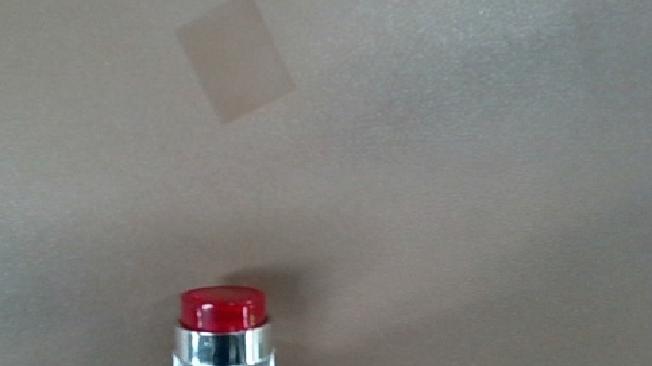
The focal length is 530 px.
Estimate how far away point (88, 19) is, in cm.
14.6
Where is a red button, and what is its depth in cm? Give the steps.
Position in the image: (212, 309)
Opposite edges: (181, 309), (265, 309)
Span in the image = 265 - 181 = 84 px
Real span ~ 2.2 cm
Depth = focal length * real span / span in the image = 530 * 2.2 / 84 = 13.9 cm
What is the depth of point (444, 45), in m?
0.147
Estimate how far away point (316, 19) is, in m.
0.146
